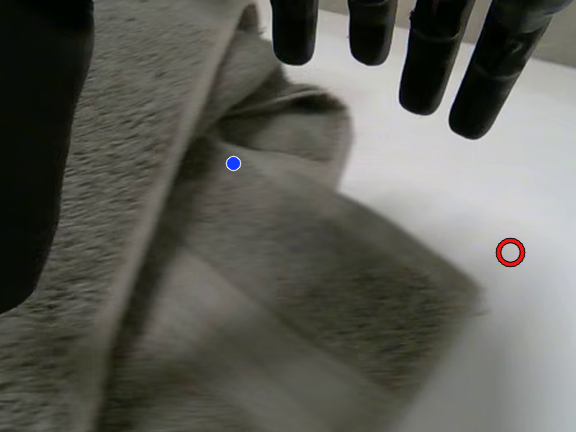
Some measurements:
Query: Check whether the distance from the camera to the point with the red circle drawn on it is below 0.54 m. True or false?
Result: True
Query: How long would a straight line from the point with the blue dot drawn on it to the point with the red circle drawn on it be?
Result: 0.153 m
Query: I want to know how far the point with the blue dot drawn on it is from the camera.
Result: 0.232 m
